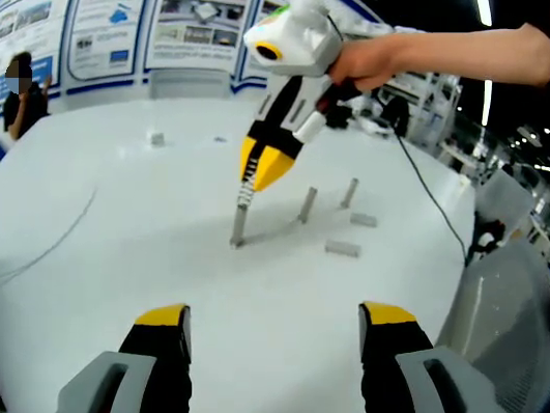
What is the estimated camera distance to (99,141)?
0.398 m

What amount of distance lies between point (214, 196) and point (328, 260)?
0.639 feet

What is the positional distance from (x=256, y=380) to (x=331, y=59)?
292 mm

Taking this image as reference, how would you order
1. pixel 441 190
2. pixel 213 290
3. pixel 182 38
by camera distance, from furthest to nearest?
pixel 182 38 > pixel 441 190 > pixel 213 290

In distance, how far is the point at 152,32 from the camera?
1.239 m

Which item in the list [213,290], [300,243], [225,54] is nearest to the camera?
[213,290]

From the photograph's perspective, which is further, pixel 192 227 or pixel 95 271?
pixel 192 227

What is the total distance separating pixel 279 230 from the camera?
0.305m

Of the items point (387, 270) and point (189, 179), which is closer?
point (387, 270)

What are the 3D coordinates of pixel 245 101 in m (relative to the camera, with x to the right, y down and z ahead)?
(-0.151, -0.554, 1.058)

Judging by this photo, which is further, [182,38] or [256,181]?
[182,38]

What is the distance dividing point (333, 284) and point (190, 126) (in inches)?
22.07

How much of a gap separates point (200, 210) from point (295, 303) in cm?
18.2

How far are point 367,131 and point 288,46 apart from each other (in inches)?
44.43

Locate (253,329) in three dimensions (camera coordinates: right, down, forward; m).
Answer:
(-0.020, 0.115, 0.183)

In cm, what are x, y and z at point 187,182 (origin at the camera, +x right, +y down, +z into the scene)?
(-14.6, -4.1, 34.8)

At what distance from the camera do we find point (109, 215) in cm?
24.2

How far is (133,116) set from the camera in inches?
22.62

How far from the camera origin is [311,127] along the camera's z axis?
18.7 centimetres

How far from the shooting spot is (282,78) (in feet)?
0.683

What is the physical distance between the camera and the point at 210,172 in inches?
15.30

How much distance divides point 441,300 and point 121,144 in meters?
0.701

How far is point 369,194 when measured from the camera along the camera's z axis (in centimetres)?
47.5
